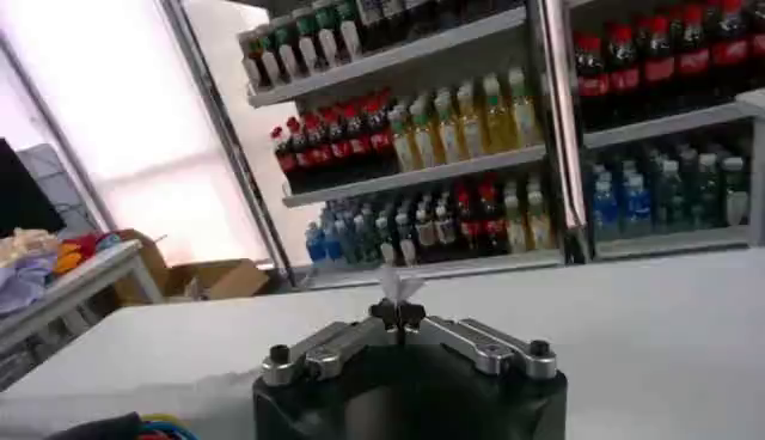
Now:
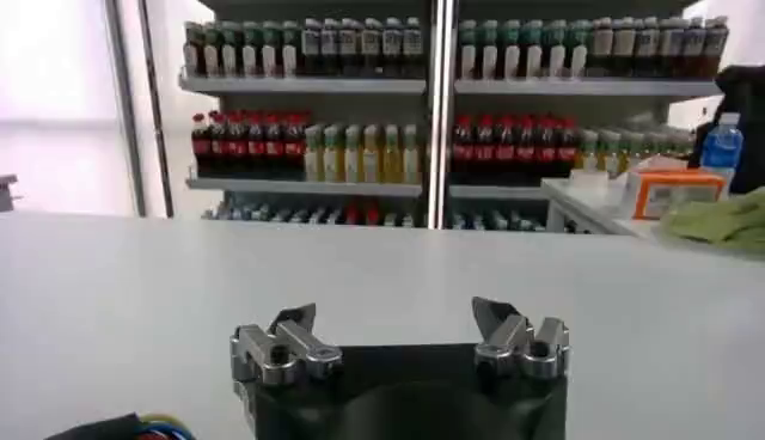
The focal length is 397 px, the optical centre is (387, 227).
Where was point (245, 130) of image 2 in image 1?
[325, 133]
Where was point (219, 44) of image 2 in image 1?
[275, 47]
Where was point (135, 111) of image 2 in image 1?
[228, 135]
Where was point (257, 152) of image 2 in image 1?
[343, 153]
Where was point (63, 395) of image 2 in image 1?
out of view
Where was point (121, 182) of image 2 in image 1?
[236, 204]
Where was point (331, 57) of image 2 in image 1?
[398, 18]
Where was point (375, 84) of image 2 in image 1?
[459, 32]
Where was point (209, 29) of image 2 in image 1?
[261, 34]
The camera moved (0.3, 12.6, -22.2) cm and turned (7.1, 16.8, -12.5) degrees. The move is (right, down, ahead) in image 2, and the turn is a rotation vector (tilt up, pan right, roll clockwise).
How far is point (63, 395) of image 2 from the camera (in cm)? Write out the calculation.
Match in image 1: out of view, so can't triangulate
Estimated depth: about 28.6 cm
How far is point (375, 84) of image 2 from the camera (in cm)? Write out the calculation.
Match in image 1: (459, 32)
Lens distortion: small
Without the rotation = (459, 32) rotated by (-7.1, -16.8, 12.5) degrees = (374, 100)
Shift in y = 100 - 84 = 16 px
Pixels from centre = 100 - 227 = -127 px
Depth = (focal length * move down - pixels from centre * move ahead) / shift = (397 * 12.6 - (-127) * (-22.2)) / 16 = (5002.2 - 2819.4) / 16 = 2182.8 / 16 = 136.4 cm
